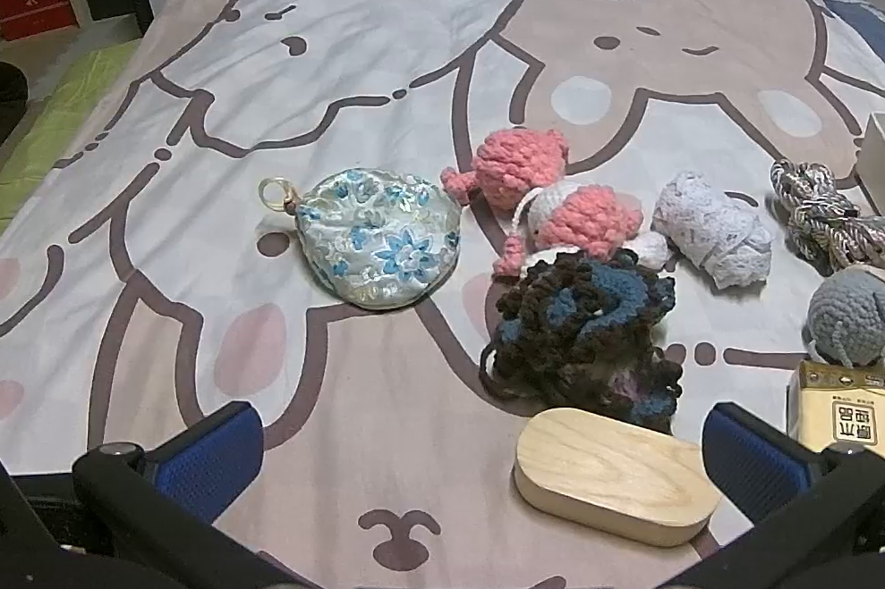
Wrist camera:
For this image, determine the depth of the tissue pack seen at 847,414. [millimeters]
around 274 mm

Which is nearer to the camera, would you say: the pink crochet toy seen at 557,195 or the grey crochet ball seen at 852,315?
the grey crochet ball

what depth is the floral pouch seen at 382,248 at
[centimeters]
around 35.7 cm

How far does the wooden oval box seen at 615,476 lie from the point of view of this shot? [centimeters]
around 26.5 cm

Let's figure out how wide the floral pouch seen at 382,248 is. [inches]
around 3.6 in

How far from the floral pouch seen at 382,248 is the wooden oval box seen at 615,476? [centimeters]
around 17.2 cm

